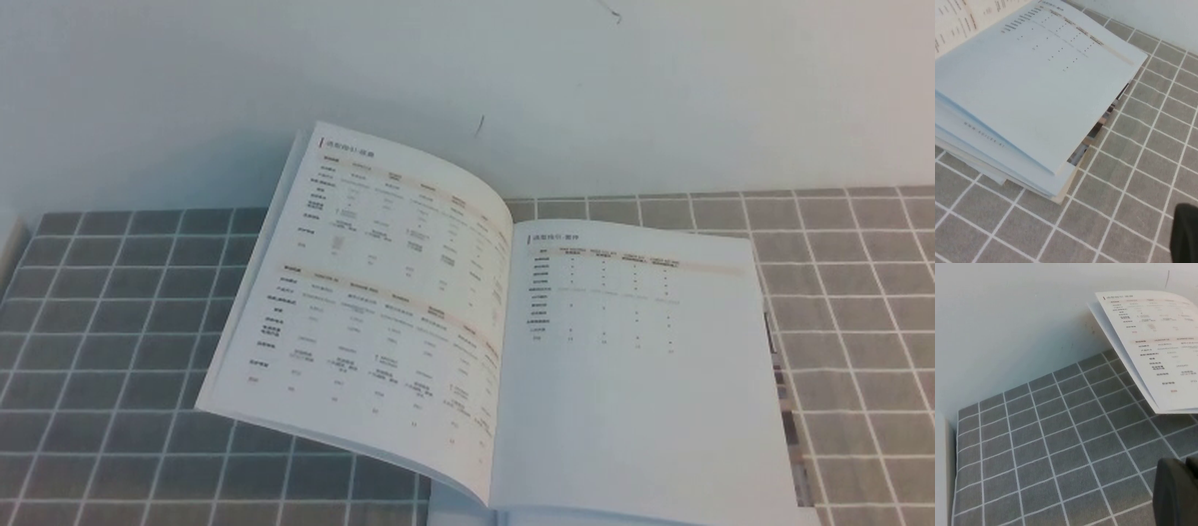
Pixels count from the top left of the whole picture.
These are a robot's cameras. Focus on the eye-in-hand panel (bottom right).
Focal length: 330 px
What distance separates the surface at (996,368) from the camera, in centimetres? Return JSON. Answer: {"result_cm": 58.2}
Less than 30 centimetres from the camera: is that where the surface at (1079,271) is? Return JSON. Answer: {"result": false}
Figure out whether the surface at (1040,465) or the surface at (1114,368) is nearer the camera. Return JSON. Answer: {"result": "surface at (1040,465)"}
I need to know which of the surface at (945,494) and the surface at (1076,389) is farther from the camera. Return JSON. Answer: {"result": "surface at (1076,389)"}
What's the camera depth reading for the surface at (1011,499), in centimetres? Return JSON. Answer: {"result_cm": 42.4}
